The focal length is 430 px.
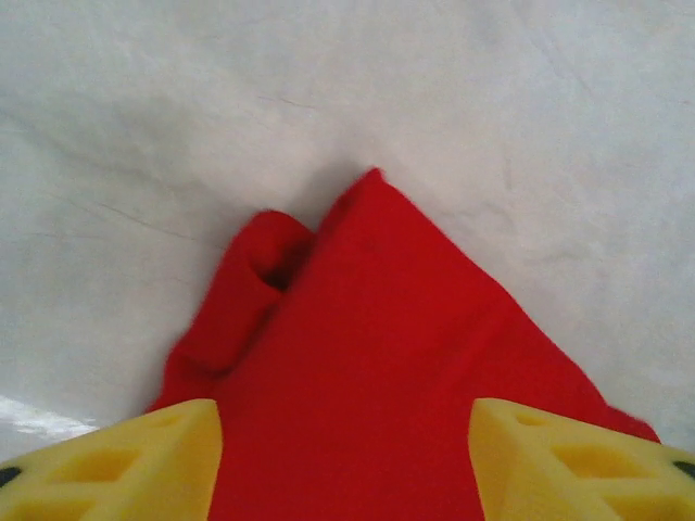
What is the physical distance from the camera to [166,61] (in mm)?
125

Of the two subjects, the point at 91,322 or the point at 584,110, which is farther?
the point at 584,110

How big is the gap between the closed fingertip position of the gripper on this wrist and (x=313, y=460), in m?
0.09

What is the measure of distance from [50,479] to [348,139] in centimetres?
12.9

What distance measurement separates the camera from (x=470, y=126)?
175 mm

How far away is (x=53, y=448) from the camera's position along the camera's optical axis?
69mm

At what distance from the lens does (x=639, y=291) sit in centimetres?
25.6

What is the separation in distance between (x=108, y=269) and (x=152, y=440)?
0.08m

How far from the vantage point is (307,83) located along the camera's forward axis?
144 mm

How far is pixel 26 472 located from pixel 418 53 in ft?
0.53

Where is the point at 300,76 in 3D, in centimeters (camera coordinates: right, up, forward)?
(-1.4, 6.2, 14.2)

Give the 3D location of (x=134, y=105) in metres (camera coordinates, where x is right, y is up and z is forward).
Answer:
(-0.061, 0.046, 0.125)

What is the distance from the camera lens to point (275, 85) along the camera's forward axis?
0.14 meters

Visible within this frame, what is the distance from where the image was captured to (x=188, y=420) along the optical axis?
0.257 feet

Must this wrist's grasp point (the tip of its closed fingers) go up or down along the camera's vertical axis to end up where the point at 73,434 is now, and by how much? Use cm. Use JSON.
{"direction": "down", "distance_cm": 2.3}

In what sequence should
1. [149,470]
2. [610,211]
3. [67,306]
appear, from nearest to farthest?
[149,470], [67,306], [610,211]

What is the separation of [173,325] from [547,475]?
123mm

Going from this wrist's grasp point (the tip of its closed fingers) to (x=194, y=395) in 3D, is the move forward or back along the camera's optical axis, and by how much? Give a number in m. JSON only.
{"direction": "forward", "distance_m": 0.055}

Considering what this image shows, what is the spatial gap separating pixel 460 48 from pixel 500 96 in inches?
1.08

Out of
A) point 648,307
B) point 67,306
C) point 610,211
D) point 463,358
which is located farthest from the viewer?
point 648,307

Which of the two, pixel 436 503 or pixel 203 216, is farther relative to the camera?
pixel 436 503

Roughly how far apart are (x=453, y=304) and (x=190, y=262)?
0.356ft

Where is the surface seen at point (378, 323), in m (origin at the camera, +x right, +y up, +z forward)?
(0.015, -0.025, 0.170)

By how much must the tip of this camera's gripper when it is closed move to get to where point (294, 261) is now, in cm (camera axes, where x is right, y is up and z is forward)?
(-1.8, 3.5, 6.2)

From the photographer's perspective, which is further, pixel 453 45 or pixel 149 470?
pixel 453 45

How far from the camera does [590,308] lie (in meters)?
0.24

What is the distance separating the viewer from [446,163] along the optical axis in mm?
175
